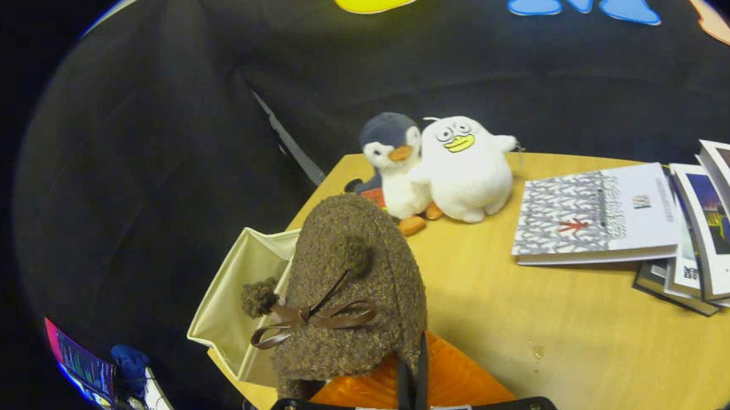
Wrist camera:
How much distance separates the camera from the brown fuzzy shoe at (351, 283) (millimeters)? Approx. 130 millimeters
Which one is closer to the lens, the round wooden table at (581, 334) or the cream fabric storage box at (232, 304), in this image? The round wooden table
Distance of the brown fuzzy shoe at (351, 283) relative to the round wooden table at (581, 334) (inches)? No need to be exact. Approx. 13 inches
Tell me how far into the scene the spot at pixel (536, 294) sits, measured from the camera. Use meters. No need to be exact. Approx. 0.31 meters
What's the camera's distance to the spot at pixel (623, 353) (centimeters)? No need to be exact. Approx. 18 centimeters
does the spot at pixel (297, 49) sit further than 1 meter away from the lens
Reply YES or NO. NO
